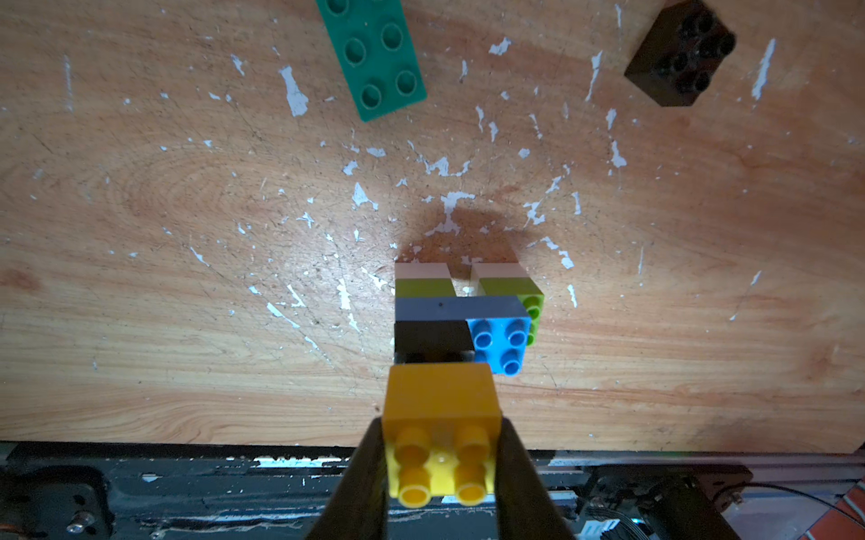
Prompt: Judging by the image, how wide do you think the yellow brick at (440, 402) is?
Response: ~1.2 in.

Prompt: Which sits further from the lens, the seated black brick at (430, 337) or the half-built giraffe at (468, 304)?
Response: The half-built giraffe.

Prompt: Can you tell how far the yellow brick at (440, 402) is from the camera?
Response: ~3.2 in.

